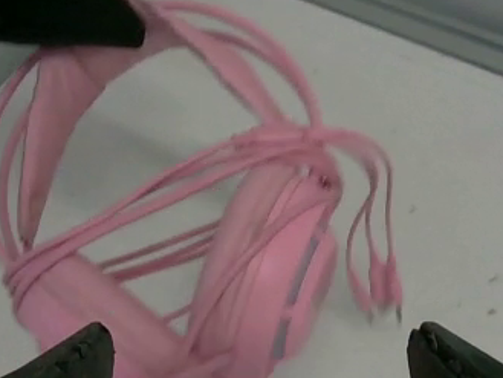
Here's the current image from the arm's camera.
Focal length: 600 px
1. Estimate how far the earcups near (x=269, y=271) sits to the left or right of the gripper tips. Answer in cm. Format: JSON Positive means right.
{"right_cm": 0.3}
